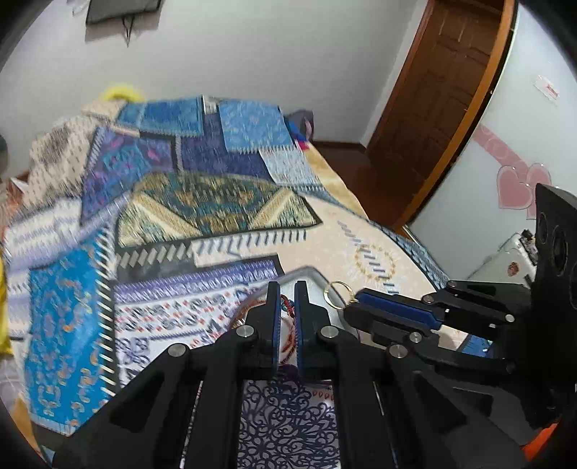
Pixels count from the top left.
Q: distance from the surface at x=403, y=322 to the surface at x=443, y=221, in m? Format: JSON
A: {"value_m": 1.170}
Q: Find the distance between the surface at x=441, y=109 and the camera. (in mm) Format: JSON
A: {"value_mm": 1218}
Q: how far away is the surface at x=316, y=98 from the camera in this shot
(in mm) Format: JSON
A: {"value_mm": 1426}
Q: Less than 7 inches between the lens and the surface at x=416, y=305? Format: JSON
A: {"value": true}
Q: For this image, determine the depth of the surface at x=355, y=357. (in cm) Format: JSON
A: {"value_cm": 6.3}
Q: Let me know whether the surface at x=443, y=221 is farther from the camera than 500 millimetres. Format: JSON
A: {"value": true}
